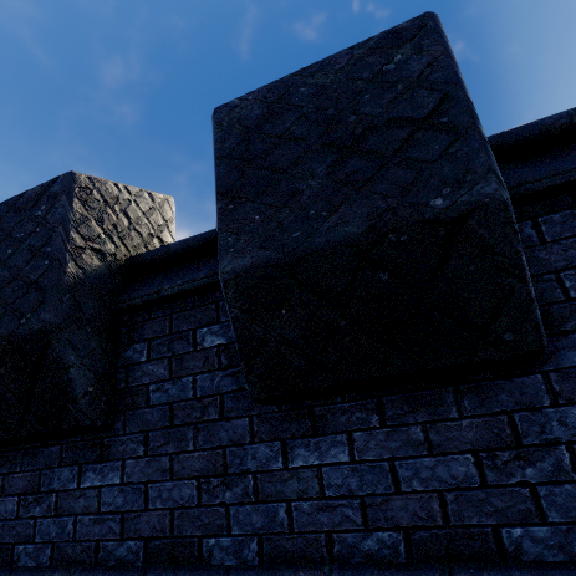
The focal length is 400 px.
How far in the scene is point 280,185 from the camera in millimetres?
2095

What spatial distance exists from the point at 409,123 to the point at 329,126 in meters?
0.41

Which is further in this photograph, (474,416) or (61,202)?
(61,202)

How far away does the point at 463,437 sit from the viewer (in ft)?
6.11

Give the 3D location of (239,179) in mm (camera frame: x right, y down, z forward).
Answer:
(-273, -601, 2218)

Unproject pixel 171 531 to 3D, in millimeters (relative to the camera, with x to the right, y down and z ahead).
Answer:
(-671, 1395, 2229)

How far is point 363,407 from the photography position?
207cm

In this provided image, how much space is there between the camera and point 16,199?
2.97m

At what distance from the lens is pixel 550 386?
1805 mm

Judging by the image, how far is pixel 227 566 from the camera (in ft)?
6.67

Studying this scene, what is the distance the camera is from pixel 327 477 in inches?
79.5

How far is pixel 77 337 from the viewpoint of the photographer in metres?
2.50

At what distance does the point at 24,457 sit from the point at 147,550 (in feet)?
4.20

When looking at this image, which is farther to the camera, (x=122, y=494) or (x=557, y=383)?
(x=122, y=494)

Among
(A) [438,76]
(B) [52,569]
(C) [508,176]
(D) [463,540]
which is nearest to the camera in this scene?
(D) [463,540]

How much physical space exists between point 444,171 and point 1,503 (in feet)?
11.7

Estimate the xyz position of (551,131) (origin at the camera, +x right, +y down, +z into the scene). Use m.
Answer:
(1.41, -0.84, 2.20)

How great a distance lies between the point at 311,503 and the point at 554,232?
181cm

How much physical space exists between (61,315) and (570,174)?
2.90 m

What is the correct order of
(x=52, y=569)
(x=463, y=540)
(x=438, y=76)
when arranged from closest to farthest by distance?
(x=463, y=540)
(x=438, y=76)
(x=52, y=569)

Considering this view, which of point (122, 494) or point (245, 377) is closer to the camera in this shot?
point (245, 377)

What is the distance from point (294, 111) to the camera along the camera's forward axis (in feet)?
7.32

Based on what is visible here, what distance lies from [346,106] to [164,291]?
162cm
